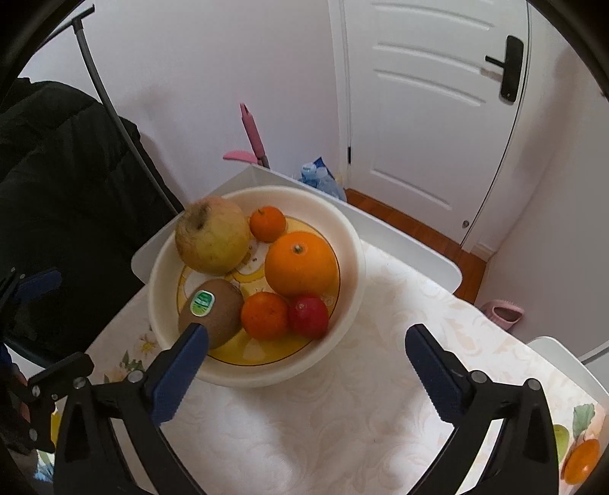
To get to the spot where the bowl seen at (297, 203) is, the red fruit seen at (307, 313) should go, by the camera's axes, 0.01 metres to the left, 0.09 metres up and 0.08 metres forward.
Sliding the bowl seen at (297, 203) over to the kiwi would move it in the image in this vertical direction: down.
Compared with the kiwi, the bowl seen at (297, 203) is, in distance from the camera, farther.
